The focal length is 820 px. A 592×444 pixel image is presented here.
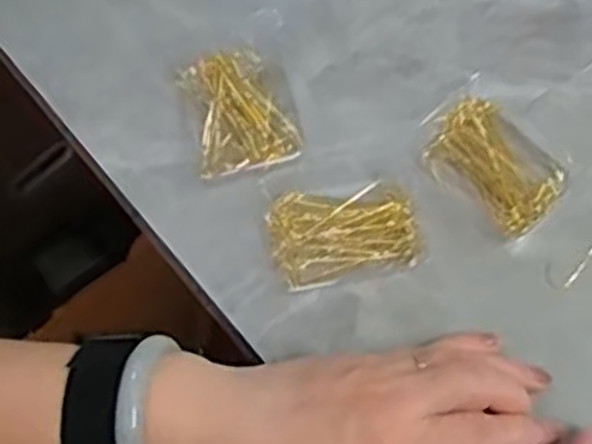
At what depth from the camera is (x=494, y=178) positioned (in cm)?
40.9

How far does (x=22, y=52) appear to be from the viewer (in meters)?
0.466

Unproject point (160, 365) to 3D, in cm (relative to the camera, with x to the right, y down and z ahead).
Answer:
(-5.6, 5.9, 34.0)

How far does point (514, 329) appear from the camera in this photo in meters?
0.389

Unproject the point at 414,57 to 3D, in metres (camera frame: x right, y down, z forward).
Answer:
(0.065, -0.090, 0.444)

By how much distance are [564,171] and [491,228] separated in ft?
0.162

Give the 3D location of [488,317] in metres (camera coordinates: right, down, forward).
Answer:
(0.092, 0.046, 0.391)

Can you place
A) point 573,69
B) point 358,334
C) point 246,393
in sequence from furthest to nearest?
point 573,69
point 358,334
point 246,393

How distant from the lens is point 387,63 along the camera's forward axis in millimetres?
442

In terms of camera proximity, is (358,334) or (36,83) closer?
(358,334)

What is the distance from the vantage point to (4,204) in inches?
41.82

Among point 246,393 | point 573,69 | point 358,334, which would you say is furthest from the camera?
point 573,69

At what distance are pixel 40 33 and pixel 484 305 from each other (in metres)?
0.289

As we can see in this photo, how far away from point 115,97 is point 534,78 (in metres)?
0.227

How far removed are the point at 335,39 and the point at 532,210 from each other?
14.1cm

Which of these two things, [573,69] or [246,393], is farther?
[573,69]

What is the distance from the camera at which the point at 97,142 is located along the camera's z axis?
1.438 ft

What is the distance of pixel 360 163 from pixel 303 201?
3.7cm

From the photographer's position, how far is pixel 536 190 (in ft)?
1.308

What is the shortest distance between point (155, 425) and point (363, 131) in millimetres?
185

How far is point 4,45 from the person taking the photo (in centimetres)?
47.2

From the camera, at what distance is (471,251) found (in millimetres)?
402
